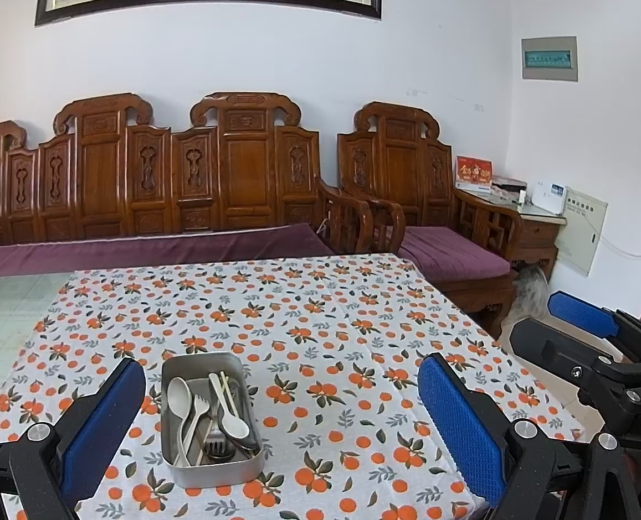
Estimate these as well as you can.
What's the camera-distance offset of the armchair at [443, 240] beyond the orange-print tablecloth at [339, 363]? 99.1 centimeters
So how far away from us is the metal tray at [210, 475] in this picture? 32.3 centimeters
checking depth order, point [424, 346] or point [512, 141] nearer the camera? Point [424, 346]
How far is point [394, 143] from me, looking through this camera? 171.5 centimeters
